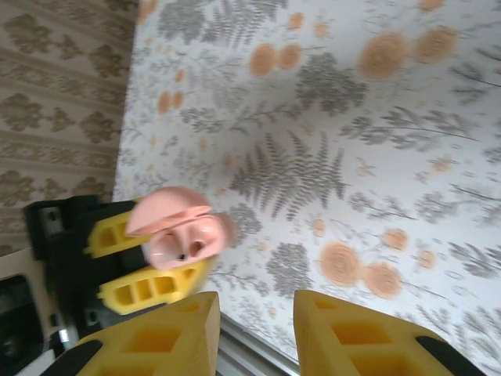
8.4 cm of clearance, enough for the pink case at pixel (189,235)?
yep
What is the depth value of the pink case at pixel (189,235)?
approx. 15.9 cm
